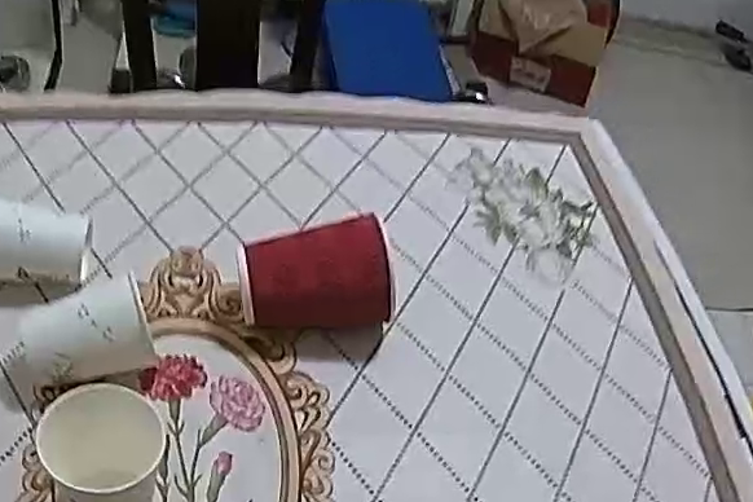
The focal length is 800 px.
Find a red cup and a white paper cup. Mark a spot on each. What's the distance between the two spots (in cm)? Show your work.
Red cup: pixel (327, 274), depth ≈ 57.8 cm
White paper cup: pixel (18, 245), depth ≈ 59.5 cm
Offset across the image ≈ 23.7 cm
Depth offset = 59.5 - 57.8 = 1.7 cm
Distance = √(offset across the image² + depth offset²) = √(23.7² + 1.7²) = 23.8 cm
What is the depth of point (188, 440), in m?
0.550
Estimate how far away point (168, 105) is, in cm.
82.1
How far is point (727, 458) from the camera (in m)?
0.560
